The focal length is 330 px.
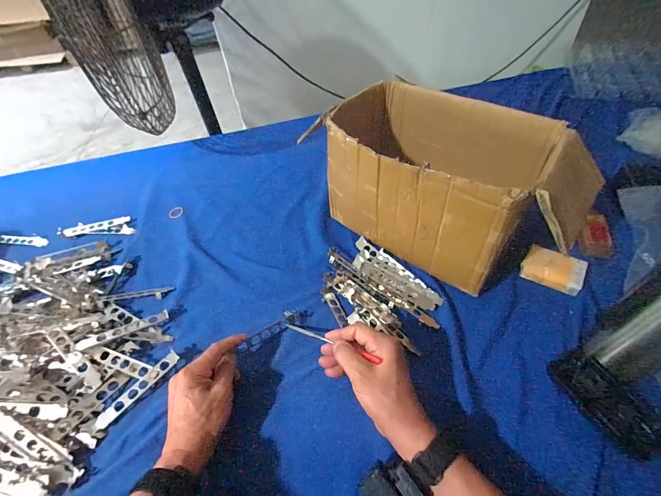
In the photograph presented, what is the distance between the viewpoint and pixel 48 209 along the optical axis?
72.5 centimetres

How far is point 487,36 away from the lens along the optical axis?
1.085 m

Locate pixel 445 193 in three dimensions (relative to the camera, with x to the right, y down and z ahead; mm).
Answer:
(138, -65, 391)

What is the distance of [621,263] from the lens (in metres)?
0.476

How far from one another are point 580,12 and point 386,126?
985 mm

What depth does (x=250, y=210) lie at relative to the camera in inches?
26.51

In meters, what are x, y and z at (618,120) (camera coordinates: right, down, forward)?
(0.629, -0.278, 0.711)

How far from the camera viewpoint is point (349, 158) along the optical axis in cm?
45.6

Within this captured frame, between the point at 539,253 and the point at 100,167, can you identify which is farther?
the point at 100,167

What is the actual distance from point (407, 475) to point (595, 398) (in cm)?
24.0

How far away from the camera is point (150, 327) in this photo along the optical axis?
0.491 metres

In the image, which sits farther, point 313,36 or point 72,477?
point 313,36

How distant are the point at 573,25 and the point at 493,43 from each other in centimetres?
25.1

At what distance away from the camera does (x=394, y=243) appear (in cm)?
51.5

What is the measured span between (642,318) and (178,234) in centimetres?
69.5

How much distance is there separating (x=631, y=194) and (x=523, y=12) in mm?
845

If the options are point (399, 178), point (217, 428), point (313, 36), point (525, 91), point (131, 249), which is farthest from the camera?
point (313, 36)

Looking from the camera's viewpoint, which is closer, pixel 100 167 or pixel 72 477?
pixel 72 477

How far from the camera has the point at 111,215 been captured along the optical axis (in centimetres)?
69.2

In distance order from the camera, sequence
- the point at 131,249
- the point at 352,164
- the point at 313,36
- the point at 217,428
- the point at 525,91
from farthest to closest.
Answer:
1. the point at 313,36
2. the point at 525,91
3. the point at 131,249
4. the point at 352,164
5. the point at 217,428

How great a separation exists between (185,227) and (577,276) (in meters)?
0.668

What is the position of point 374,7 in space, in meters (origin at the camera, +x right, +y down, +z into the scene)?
(0.137, -0.745, 1.009)

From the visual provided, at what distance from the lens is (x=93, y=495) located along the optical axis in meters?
0.358
